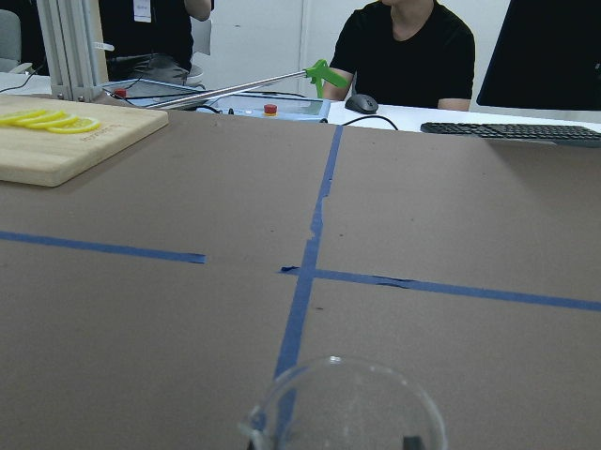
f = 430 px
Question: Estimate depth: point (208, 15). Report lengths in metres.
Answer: 1.629 metres

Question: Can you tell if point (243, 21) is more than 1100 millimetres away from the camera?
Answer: Yes

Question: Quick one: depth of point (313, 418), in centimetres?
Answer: 18.8 centimetres

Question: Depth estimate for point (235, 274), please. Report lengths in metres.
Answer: 0.288 metres

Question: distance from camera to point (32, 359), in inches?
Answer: 8.4 inches

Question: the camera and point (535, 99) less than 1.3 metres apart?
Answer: Yes

